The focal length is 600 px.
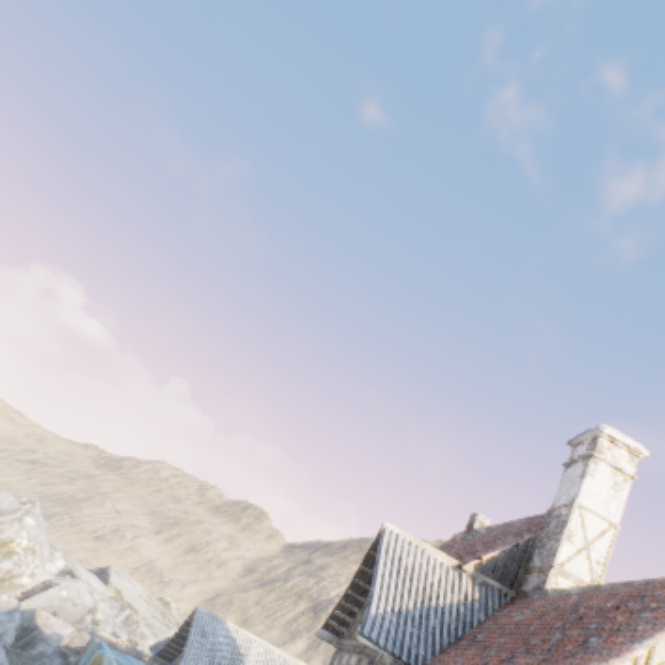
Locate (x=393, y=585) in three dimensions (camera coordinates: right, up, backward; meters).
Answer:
(1.41, -5.86, -13.00)

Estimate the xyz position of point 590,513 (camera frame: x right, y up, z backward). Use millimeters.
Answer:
(6466, -4616, -14479)

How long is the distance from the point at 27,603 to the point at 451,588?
30005 mm

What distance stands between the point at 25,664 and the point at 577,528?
28.3m

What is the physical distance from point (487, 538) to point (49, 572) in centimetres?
3004

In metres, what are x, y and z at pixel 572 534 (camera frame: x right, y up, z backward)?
(5.89, -5.03, -14.13)

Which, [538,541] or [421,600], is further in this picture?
[538,541]

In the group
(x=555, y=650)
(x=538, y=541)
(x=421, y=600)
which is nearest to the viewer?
(x=555, y=650)

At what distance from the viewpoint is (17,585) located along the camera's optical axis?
33.6 m

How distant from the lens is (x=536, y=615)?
11500 millimetres

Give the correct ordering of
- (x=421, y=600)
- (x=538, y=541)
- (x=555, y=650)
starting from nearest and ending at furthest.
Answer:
(x=555, y=650)
(x=421, y=600)
(x=538, y=541)

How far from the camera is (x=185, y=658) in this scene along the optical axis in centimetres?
2345

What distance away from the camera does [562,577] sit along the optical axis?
535 inches

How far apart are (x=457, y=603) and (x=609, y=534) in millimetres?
4260

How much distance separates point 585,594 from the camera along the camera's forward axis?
11403 millimetres

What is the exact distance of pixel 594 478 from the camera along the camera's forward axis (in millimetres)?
14954

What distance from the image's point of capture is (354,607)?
15011mm

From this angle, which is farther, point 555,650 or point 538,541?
point 538,541

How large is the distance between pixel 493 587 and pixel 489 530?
5.23 metres

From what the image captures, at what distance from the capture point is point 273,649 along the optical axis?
26.6m

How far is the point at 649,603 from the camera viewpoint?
29.5ft

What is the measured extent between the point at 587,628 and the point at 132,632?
3731cm
